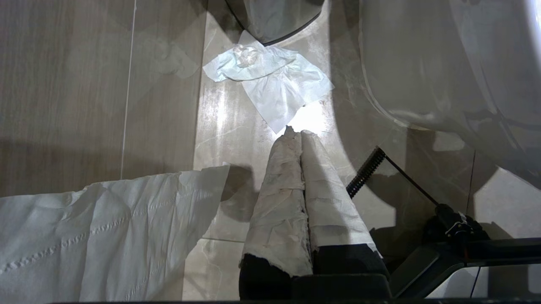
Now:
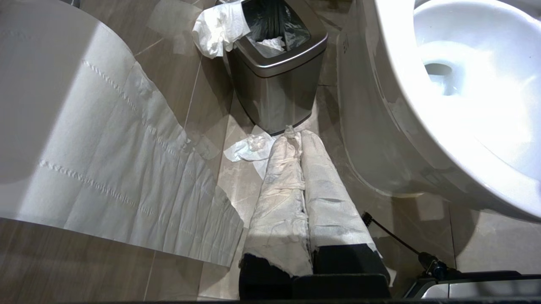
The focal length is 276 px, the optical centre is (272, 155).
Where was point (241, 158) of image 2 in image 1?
[226, 76]
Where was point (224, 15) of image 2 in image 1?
out of view
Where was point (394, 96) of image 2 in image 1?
[498, 22]
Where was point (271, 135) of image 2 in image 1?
[265, 45]
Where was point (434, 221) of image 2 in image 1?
[455, 158]
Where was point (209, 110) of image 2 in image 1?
[172, 14]
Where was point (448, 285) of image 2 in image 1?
[478, 268]
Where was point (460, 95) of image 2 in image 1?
out of view
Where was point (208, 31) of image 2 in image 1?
out of view
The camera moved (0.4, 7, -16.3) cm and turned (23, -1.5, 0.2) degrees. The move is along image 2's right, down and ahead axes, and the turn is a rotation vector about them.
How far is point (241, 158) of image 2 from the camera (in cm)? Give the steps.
Same point in image 1: (226, 76)
Lens distortion: small
Corrected for the turn = (226, 76) rotated by (-23, 1.5, -0.2) degrees = (235, 189)
Parallax in y = 189 - 158 = 31 px
Pixels from centre = 189 - 155 = 34 px
Depth = (focal length * move down - pixels from centre * move ahead) / parallax = (276 * 7 - 34 * (-16.3)) / 31 = (1932 - (-554.2)) / 31 = 2486.2 / 31 = 80.2 cm
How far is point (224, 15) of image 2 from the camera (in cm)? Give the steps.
Same point in image 1: out of view, so can't triangulate
Estimated depth: about 54.5 cm
